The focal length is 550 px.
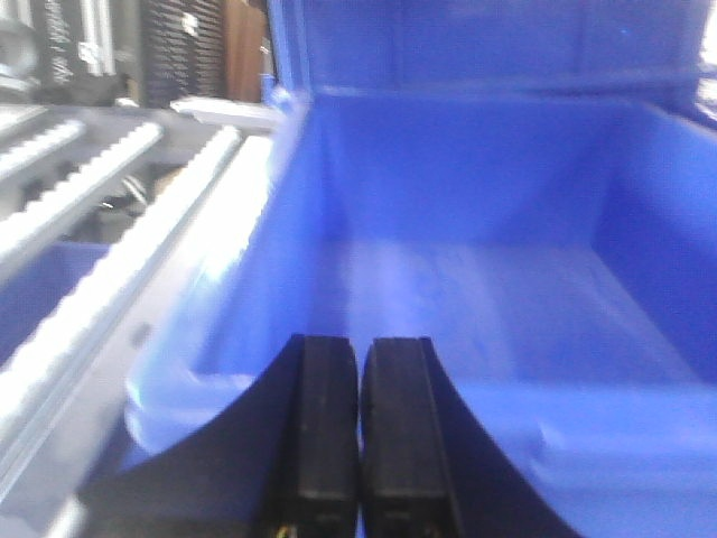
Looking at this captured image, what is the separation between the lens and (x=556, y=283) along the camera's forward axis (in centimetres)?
54.8

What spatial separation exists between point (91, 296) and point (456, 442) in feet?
1.686

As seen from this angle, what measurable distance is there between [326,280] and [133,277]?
0.205 meters

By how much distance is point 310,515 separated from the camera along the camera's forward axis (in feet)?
0.255

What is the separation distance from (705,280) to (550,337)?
0.121 metres

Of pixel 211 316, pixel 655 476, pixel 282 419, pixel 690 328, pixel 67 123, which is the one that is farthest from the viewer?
pixel 67 123

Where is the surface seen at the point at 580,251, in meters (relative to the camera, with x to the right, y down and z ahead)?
(0.257, 0.010, 0.605)

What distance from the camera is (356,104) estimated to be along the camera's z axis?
0.568m

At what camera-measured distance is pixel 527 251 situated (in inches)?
23.72

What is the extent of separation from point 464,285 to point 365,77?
0.777 ft

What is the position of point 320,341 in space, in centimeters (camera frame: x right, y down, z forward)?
(-0.5, 2.1, 11.5)

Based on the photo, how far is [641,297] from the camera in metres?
0.511

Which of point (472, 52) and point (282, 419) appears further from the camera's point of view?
point (472, 52)

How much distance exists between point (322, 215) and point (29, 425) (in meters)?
0.343

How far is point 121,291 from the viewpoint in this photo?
0.552m

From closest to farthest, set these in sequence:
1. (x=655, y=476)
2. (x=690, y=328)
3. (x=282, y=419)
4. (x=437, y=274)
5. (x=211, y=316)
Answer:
(x=282, y=419)
(x=655, y=476)
(x=211, y=316)
(x=690, y=328)
(x=437, y=274)

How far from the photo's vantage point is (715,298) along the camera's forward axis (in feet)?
1.344

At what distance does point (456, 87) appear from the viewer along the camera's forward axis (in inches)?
23.00

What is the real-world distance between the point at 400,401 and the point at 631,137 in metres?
0.546

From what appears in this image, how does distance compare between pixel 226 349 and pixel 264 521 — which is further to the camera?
pixel 226 349

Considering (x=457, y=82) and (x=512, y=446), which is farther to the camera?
(x=457, y=82)

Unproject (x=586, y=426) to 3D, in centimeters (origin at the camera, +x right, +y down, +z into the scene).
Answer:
(6.9, 5.3, 15.9)

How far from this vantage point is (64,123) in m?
1.038
